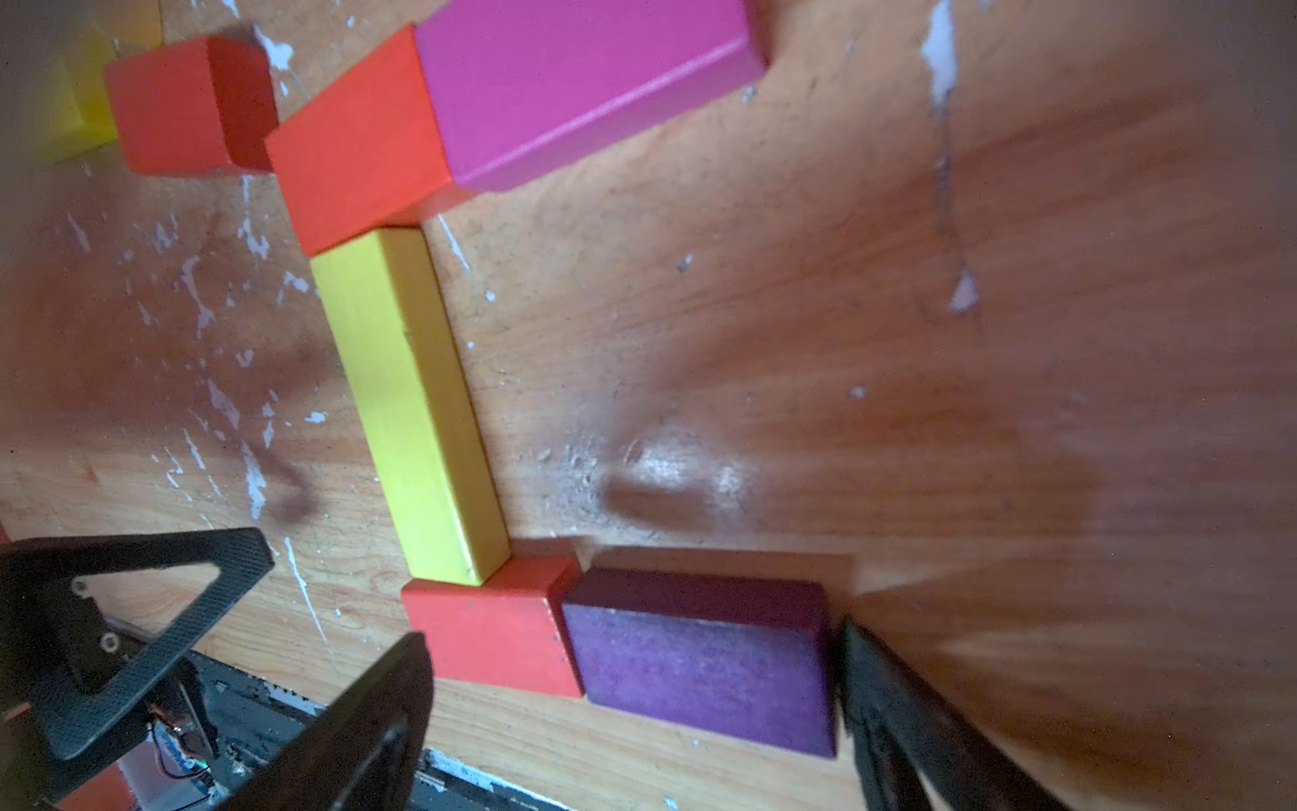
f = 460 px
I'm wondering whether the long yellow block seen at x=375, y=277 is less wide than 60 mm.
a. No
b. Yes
b
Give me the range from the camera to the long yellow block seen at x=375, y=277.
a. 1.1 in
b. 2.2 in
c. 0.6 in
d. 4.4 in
d
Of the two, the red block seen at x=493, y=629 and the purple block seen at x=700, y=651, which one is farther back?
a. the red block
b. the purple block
a
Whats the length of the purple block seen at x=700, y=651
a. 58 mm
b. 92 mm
a
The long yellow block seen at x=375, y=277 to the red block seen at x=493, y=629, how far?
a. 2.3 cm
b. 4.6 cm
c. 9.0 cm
c
